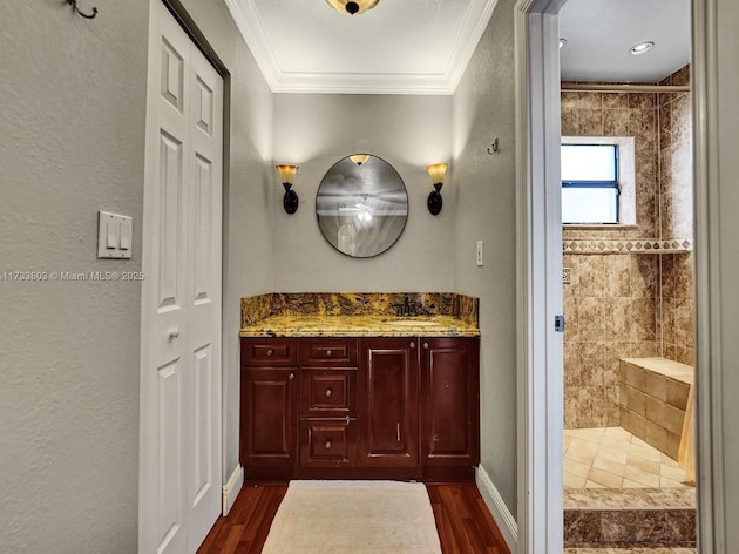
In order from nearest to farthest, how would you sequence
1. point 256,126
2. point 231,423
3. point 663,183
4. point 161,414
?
point 161,414 < point 231,423 < point 256,126 < point 663,183

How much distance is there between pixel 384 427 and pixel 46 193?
190cm

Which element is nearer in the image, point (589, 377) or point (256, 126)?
point (256, 126)

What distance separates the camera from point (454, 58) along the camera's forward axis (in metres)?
2.51

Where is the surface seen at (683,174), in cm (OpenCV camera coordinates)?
(224, -73, 274)

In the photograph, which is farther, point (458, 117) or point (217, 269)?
point (458, 117)

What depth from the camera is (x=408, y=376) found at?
2.21 m

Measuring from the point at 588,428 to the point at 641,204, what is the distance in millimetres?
1759

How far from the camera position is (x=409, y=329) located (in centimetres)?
223

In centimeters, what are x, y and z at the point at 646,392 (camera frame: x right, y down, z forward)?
(193, 80, 266)

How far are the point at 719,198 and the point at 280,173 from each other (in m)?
2.48

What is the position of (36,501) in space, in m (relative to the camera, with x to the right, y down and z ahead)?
(-0.70, 0.47, 0.81)

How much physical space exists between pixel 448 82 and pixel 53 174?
261 centimetres

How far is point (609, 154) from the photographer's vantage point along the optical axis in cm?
300

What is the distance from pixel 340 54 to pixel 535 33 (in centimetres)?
140

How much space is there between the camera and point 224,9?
1891 millimetres

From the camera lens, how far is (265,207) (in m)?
2.66

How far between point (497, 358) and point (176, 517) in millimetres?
1529

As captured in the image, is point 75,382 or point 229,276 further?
point 229,276

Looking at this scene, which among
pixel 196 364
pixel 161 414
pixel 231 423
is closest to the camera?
pixel 161 414

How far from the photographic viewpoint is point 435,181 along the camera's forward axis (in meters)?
2.76

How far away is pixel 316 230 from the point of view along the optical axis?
2.86 meters

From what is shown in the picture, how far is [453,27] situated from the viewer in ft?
7.38
